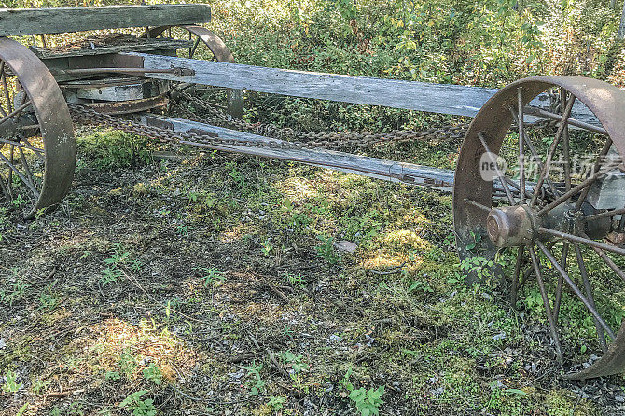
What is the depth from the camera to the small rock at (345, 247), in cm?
495.3
